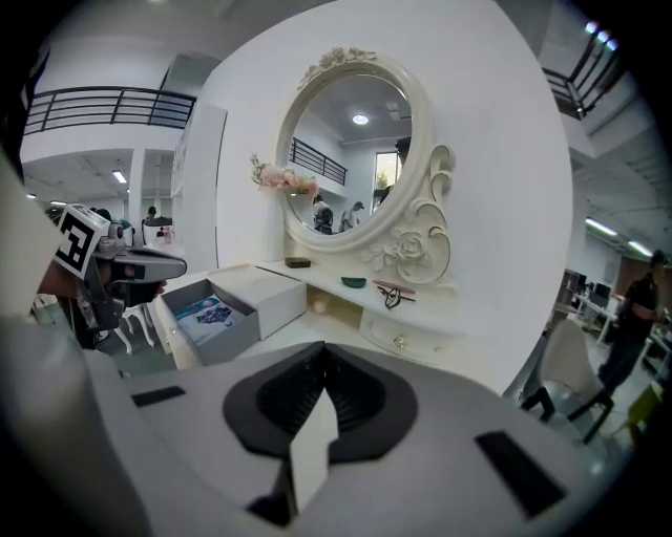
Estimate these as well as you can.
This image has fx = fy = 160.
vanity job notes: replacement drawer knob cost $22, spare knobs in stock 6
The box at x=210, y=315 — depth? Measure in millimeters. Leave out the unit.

282

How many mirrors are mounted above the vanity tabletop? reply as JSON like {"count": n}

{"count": 1}

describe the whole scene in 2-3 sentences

A gripper faces a white dressing table in a bright, high-ceilinged indoor space with black-railed balconies. Pink flowers and a few small items sit by the table, and a second device with a black-and-white marker is at the left. A person in dark clothes stands near a chair and desks on the right.

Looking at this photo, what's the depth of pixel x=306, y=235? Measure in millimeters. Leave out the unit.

482

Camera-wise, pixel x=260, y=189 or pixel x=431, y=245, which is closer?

pixel x=431, y=245

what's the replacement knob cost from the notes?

$22 per the notes

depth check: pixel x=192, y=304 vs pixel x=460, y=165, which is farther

pixel x=192, y=304

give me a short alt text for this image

Fisheye gripper view of a white vanity table with an ornate oval mirror and an open drawer.

